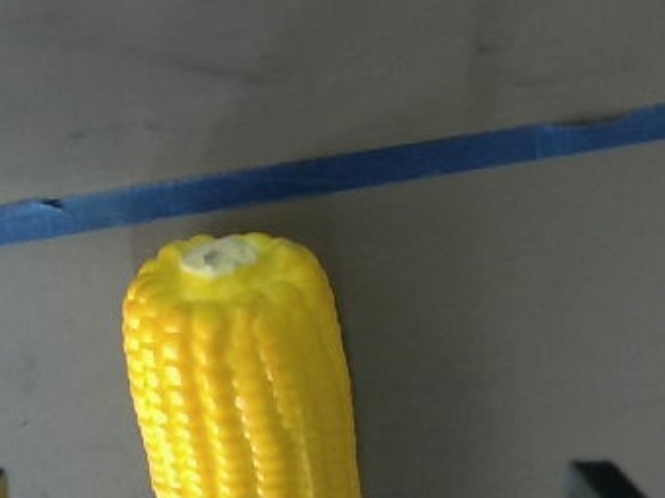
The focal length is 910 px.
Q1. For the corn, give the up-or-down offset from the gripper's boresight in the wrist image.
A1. Up: 6 mm.

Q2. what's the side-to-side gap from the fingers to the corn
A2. Left: 6 mm.

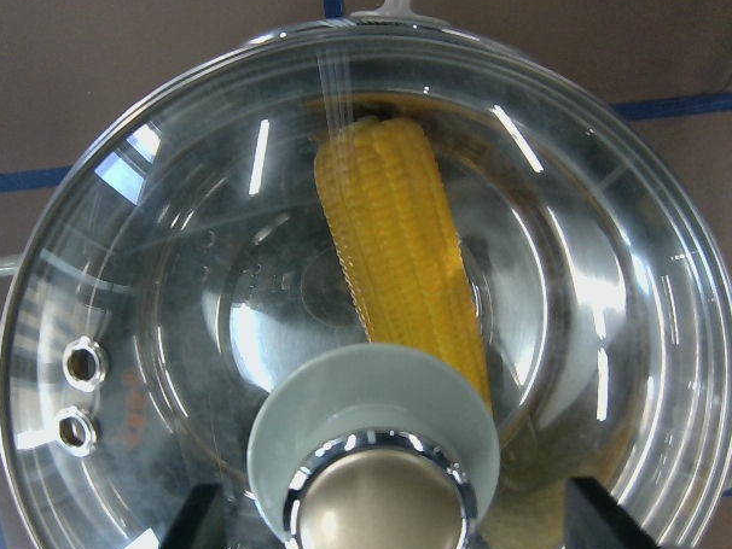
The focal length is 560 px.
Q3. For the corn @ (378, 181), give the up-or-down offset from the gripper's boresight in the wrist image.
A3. Up: 92 mm.

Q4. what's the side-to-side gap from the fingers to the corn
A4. Left: 1 mm.

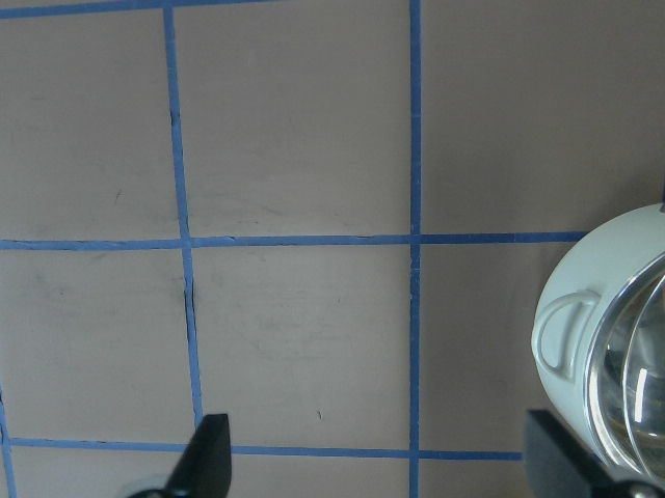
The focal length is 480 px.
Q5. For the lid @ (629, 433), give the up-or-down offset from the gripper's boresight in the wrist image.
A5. Down: 127 mm.

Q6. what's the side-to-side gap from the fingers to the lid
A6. Right: 242 mm.

